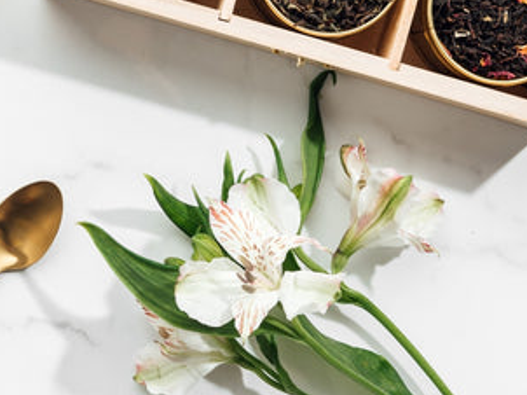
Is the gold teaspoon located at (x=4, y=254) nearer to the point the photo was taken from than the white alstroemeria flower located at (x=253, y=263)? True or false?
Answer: false
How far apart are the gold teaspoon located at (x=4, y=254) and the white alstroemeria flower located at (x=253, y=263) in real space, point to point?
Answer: 12.5 centimetres
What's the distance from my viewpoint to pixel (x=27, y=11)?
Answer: 58.9 centimetres
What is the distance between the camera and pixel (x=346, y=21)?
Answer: 54.4 centimetres
